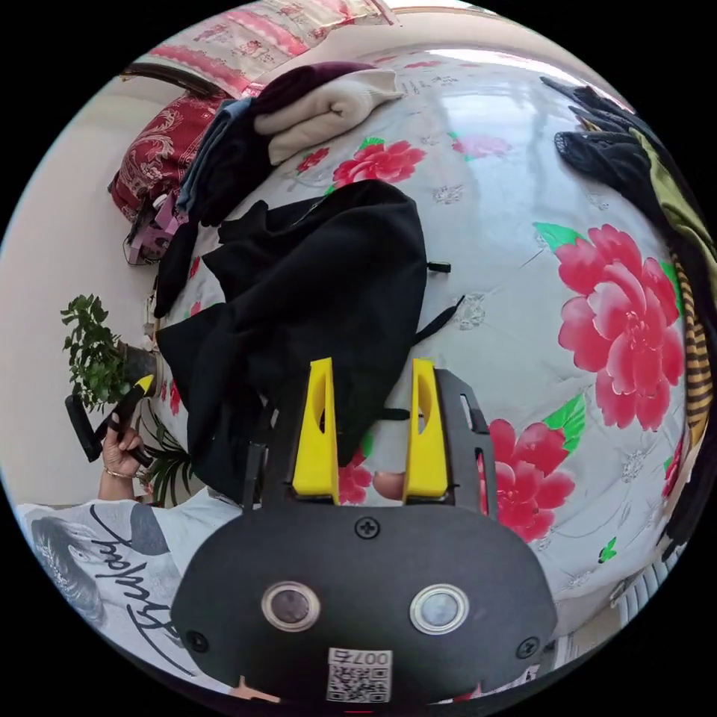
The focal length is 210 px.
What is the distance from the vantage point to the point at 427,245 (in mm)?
176

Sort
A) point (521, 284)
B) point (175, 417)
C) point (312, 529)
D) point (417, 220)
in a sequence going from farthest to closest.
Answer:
point (175, 417)
point (417, 220)
point (521, 284)
point (312, 529)

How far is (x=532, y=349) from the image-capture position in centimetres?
12.9

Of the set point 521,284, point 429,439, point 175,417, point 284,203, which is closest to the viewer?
point 429,439

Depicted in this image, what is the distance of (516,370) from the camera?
0.442 feet

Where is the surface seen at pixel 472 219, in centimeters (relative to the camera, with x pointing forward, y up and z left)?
(15.6, 14.0, -11.1)

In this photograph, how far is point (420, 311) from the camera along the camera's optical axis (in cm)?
16.9

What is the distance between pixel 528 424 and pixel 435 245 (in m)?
0.175

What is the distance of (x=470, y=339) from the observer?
0.154 meters

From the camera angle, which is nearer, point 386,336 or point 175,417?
point 386,336

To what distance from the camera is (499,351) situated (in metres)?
0.142

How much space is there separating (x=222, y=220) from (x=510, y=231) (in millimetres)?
649

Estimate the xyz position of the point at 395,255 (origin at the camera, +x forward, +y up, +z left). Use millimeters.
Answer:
(167, 95, -33)

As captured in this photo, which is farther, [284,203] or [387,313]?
[284,203]

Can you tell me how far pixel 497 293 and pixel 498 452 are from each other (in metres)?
0.127

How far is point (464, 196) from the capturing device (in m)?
0.159

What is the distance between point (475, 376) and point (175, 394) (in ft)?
2.261

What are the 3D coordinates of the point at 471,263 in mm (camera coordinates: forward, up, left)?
(156, 89, -100)

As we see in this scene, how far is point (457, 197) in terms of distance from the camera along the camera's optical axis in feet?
0.534

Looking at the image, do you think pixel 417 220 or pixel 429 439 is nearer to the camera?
pixel 429 439

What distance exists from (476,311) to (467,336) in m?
0.023

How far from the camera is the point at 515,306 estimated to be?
137 millimetres

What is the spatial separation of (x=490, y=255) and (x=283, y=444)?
0.673 ft
